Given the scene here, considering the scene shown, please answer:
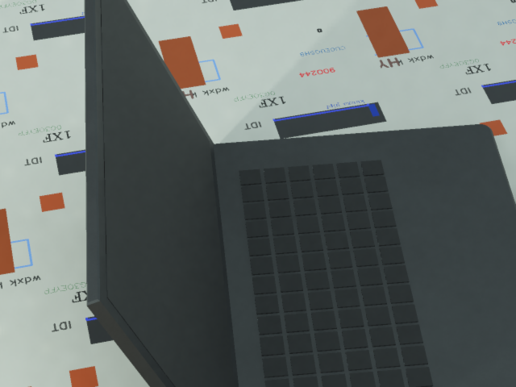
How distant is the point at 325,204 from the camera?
1.083m

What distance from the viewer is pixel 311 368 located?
968 millimetres

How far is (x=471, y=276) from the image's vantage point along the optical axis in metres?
1.028

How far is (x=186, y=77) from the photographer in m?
1.217

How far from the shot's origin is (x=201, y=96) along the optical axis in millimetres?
1199

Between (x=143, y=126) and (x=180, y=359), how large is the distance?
0.179 m

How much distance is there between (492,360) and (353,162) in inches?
8.55

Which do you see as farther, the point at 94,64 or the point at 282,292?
the point at 282,292

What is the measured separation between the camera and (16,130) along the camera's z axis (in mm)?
1172

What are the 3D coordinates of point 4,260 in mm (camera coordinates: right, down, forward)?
(-188, 49, 1065)

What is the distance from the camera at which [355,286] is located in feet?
3.356

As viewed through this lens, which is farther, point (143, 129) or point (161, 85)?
point (161, 85)

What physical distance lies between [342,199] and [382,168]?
4.6 cm

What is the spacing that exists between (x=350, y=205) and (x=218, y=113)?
163mm

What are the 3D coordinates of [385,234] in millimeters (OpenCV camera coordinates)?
(94, 30, 1059)

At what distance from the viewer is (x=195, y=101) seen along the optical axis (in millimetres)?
1194

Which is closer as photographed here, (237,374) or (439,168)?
(237,374)
